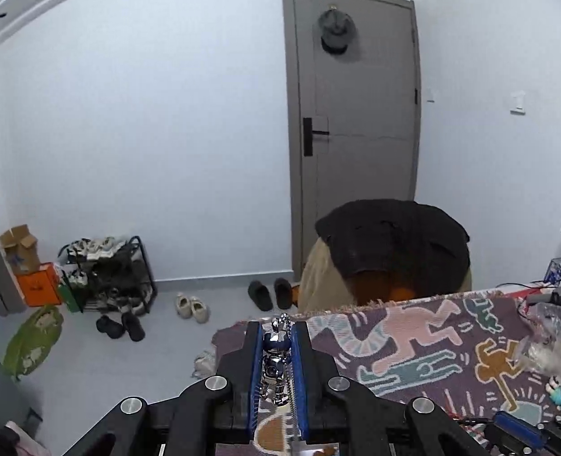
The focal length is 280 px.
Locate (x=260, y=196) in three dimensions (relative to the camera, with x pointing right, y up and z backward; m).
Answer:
(-0.124, 0.198, -1.709)

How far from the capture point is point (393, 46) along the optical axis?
54.73 inches

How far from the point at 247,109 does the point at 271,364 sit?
62.38 inches

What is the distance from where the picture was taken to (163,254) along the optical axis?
5.813 feet

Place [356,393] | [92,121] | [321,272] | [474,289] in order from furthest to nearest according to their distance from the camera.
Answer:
[92,121] > [474,289] > [321,272] > [356,393]

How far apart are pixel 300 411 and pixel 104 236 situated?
200.9 cm

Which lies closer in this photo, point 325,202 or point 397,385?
point 397,385

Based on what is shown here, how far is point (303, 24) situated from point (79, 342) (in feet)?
7.920

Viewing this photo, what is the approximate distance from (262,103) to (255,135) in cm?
19.7

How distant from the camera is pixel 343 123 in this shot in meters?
1.577

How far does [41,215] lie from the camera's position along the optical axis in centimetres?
150.2

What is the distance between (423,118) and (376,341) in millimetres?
1598

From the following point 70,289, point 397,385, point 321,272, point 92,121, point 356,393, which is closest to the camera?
point 356,393

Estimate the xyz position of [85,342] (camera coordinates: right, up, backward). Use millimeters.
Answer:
(-1278, -709, -1359)

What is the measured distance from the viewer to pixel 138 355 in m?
1.321

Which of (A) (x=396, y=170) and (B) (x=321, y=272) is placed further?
(A) (x=396, y=170)

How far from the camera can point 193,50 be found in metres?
1.307

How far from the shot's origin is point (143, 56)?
126.4 centimetres

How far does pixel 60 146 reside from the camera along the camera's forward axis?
1.357 m

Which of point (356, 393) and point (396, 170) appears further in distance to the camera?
point (396, 170)

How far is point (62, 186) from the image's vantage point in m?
1.465

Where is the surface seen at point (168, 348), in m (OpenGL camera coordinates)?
(-0.648, -0.681, -1.392)

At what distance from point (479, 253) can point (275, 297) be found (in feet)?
4.266
